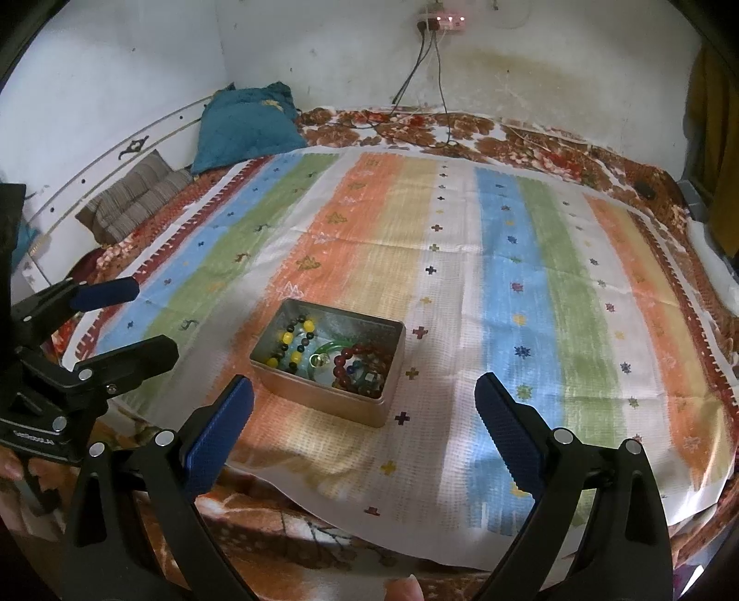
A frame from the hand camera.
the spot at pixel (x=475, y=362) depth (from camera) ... 0.312 m
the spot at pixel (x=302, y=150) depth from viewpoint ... 0.801 m
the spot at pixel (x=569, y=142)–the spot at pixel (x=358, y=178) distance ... 0.830 m
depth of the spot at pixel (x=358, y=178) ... 0.640 m
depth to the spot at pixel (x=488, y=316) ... 0.361 m
